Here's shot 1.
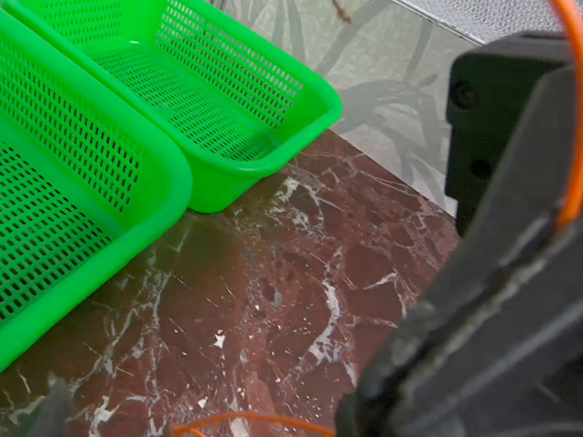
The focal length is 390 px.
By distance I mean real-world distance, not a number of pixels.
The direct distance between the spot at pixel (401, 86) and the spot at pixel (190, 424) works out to five hundred fifty-seven millimetres.
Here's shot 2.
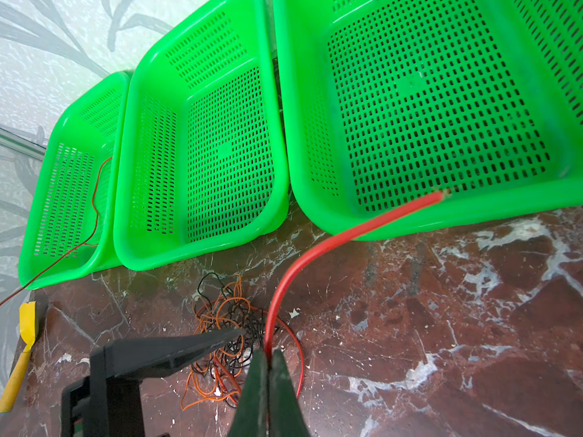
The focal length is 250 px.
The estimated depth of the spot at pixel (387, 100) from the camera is three hundred twenty-three millimetres.
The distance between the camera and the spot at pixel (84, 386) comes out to one hundred thirty-three millimetres.
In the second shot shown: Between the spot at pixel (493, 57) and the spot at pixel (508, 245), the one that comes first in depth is the spot at pixel (508, 245).
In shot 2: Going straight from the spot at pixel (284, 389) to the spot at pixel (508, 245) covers two hundred sixty-eight millimetres.
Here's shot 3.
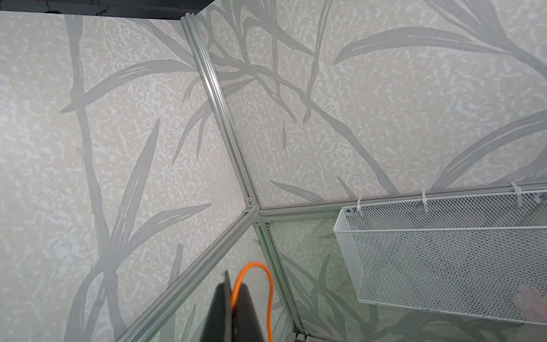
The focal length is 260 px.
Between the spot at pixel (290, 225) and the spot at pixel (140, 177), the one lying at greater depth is the spot at pixel (290, 225).
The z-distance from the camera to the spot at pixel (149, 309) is four hundred ninety-four millimetres.
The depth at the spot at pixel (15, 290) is three hundred thirty-eight millimetres.
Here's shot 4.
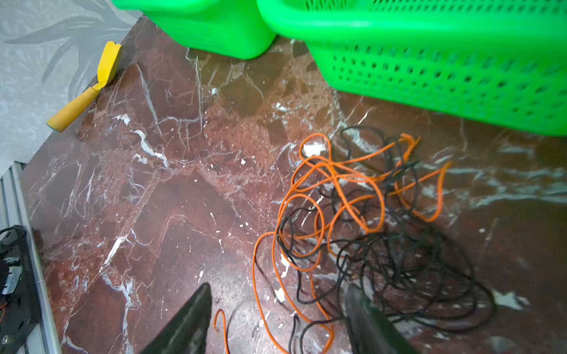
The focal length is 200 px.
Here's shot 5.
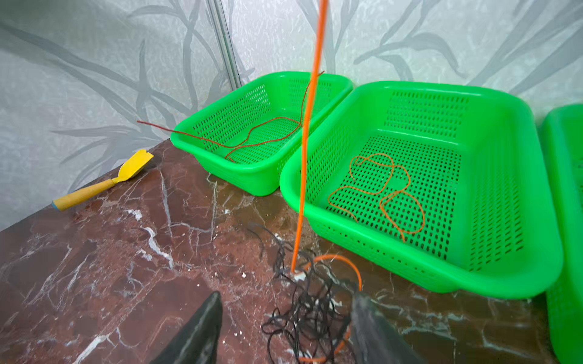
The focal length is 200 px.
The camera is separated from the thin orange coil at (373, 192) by three hundred forty-nine millimetres.
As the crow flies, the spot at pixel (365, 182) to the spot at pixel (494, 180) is one hundred sixty-five millimetres.
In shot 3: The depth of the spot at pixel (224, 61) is six hundred ninety-nine millimetres.
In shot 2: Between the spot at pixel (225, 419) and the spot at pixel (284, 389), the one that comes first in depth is the spot at pixel (284, 389).
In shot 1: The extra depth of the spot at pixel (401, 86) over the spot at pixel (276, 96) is one hundred twenty-four millimetres.
